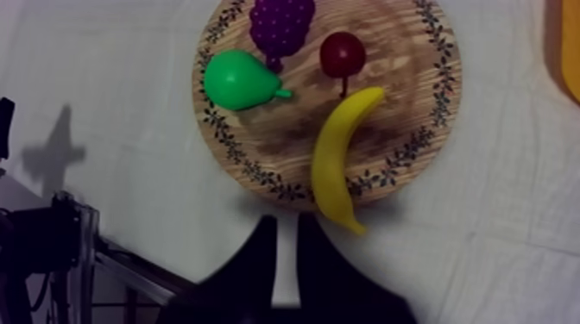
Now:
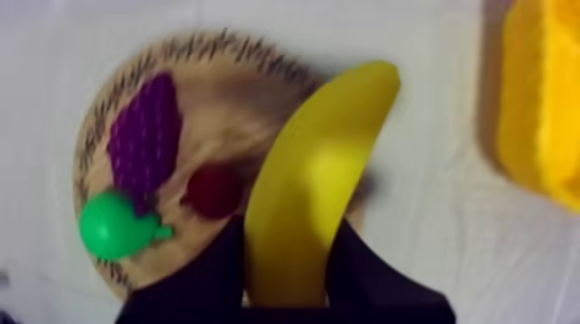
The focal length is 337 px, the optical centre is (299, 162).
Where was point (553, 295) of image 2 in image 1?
out of view
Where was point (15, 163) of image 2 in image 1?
[133, 41]
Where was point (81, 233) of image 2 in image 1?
[207, 78]
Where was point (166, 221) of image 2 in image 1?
[285, 86]
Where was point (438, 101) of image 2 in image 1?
[515, 26]
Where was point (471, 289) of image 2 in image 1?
[542, 192]
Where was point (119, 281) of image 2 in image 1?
[222, 141]
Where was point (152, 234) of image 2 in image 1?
[273, 92]
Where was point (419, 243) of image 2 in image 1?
[501, 135]
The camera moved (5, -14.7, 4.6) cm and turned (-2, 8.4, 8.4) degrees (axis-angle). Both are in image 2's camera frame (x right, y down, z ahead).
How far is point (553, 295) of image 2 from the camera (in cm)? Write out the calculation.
In image 1: out of view, so can't triangulate
Depth by eye ≈ 29.6 cm
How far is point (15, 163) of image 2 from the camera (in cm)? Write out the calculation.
In image 1: (133, 41)
Lens distortion: too large to triangulate
Depth by eye ≈ 32.2 cm
